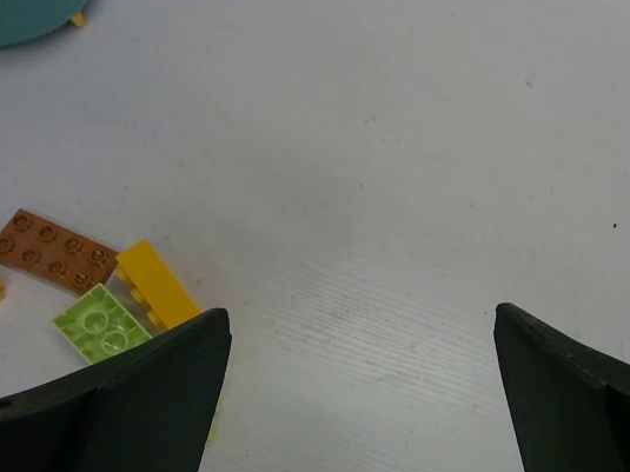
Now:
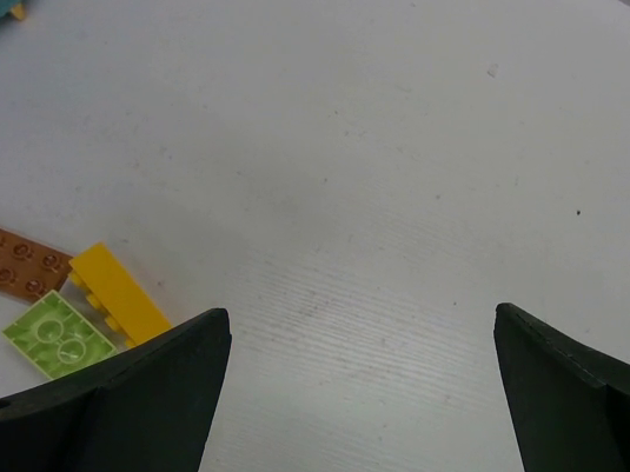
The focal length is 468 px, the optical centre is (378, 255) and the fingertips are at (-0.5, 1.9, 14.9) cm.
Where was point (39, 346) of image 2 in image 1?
[85, 336]
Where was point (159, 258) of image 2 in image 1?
[199, 256]
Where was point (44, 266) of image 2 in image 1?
[92, 260]
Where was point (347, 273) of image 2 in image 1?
[379, 278]
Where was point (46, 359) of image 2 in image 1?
[91, 349]
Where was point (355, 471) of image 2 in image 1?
out of view
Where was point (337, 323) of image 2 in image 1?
[367, 326]
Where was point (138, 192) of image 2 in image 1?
[181, 192]
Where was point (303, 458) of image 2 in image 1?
[329, 459]
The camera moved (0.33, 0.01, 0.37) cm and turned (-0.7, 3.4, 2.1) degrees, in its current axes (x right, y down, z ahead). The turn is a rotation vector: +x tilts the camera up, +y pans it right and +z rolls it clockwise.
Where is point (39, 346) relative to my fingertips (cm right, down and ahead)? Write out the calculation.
In image 1: (85, 336)
Lens distortion: small, but the parallax is too slight for a reliable depth
Depth by eye ~ 23.9 cm
Right of the camera ~ -17.6 cm
Down from the camera ~ 4.7 cm
From the fingertips = (right, down, depth) - fingertips = (-17.6, 4.7, 23.9) - (-0.5, 1.9, 14.9) = (-17.1, 2.8, 9.0) cm
Is that point where the fingertips would close? no
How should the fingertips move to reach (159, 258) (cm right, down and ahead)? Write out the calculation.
In image 1: (199, 256)
Lens distortion: small
Corrected for the turn = (199, 256) rotated by (0.7, -3.4, -2.1) degrees = (166, 257)
Parallax in x = 166 - 159 = 7 px, too small to triangulate
Depth by eye ~ 28.8 cm
Right of the camera = (x - centre x) * depth / focal length = (159 - 378) * 28.8 / 468 = -13.5 cm
Down from the camera = (y - centre y) * depth / focal length = (258 - 255) * 28.8 / 468 = 0.2 cm
From the fingertips = (right, down, depth) - fingertips = (-13.5, 0.2, 28.8) - (-0.5, 1.9, 14.9) = (-13.0, -1.7, 13.9) cm
Is that point where the fingertips would close? no
